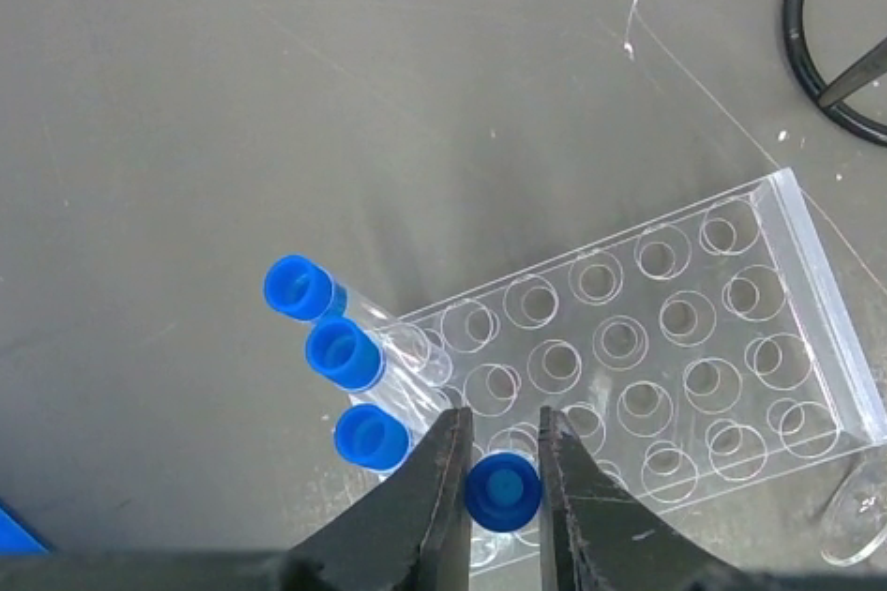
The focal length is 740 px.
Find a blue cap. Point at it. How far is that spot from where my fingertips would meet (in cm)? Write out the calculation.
Where the fingertips would meet: at (505, 429), depth: about 14.9 cm
Blue cap: at (501, 483), depth: about 12.4 cm
Ahead = object depth - fingertip depth = 12.4 - 14.9 = -2.5 cm
Right of the fingertips: about -0.1 cm
Down from the fingertips: about 0.6 cm
Total distance = sqrt(ahead^2 + right^2 + down^2) = sqrt((-2.5)^2 + (-0.1)^2 + 0.6^2) = 2.6 cm
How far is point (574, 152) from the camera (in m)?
0.230
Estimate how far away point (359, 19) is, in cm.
24.1
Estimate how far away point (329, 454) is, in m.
0.245
